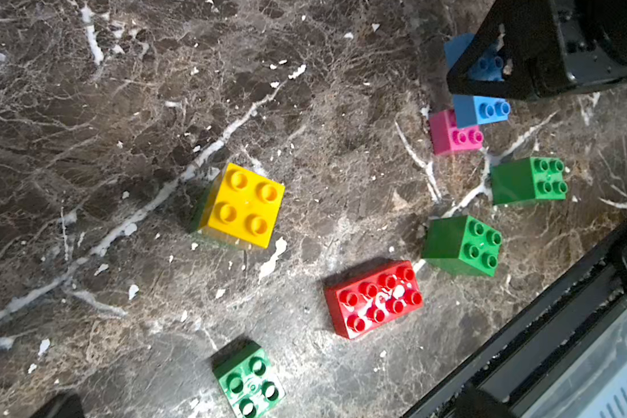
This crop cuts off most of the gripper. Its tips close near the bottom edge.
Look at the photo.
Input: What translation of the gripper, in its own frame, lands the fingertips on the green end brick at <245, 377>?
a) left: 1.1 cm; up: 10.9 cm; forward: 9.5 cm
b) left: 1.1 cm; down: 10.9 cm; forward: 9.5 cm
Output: b
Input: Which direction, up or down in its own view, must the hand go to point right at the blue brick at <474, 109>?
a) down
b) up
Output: b
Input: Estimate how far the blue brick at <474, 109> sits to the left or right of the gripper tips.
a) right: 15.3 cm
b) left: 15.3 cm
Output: a
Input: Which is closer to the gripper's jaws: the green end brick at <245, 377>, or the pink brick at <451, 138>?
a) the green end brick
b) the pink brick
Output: a
